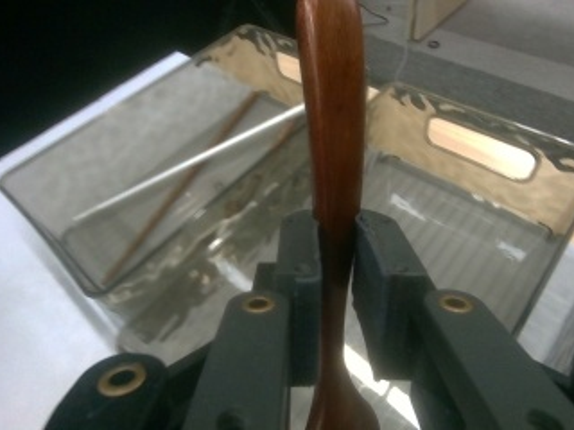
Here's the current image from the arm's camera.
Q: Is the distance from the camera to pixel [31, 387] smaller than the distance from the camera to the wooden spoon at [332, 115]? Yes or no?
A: no
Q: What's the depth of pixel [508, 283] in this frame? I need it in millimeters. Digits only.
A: 266
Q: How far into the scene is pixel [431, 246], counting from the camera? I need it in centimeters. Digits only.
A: 29.2
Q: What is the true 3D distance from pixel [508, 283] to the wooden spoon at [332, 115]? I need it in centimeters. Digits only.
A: 24.4
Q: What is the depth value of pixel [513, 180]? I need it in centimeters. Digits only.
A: 28.2
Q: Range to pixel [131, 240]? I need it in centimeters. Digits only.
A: 33.6
